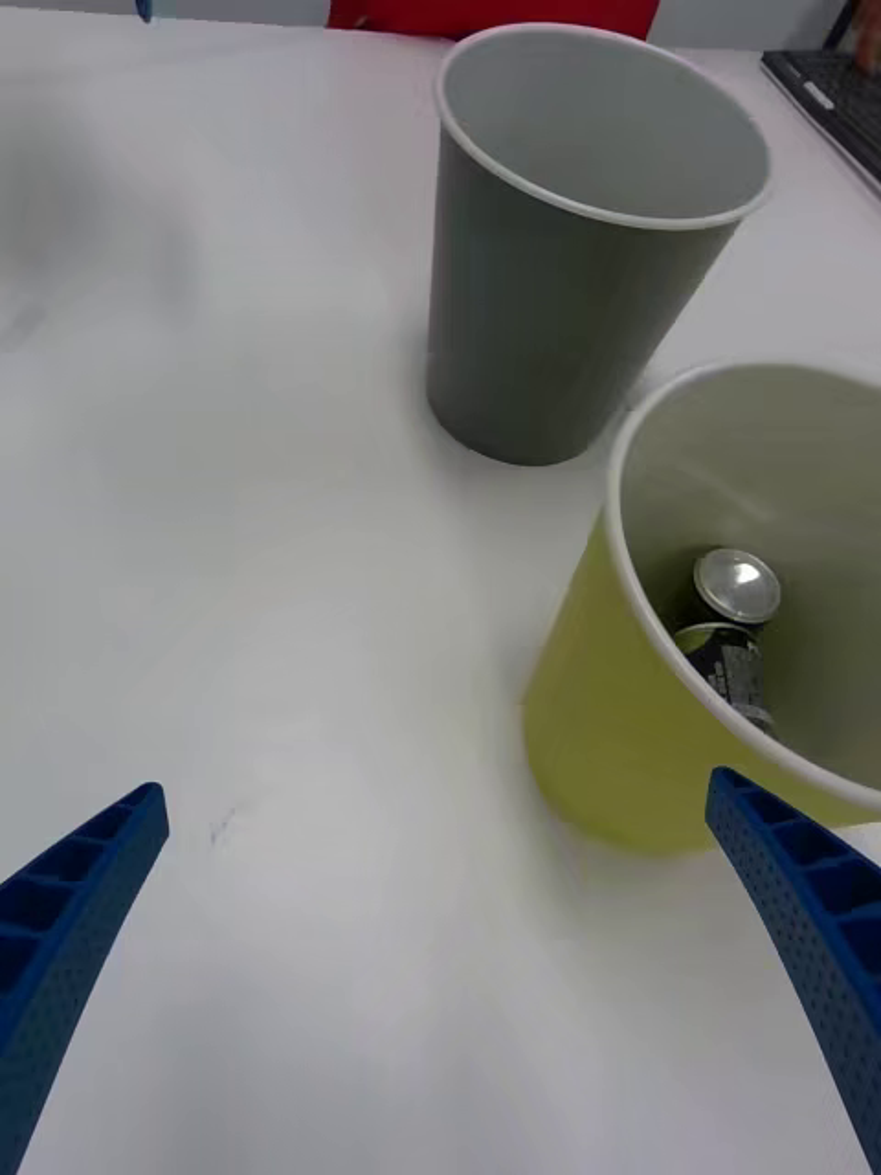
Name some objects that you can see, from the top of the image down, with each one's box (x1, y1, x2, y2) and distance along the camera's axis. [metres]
1. red chair: [329, 0, 659, 39], 0.873 m
2. gray bin: [428, 24, 769, 464], 0.528 m
3. black keyboard: [762, 51, 881, 184], 0.920 m
4. yellow-green bin: [525, 362, 881, 854], 0.375 m

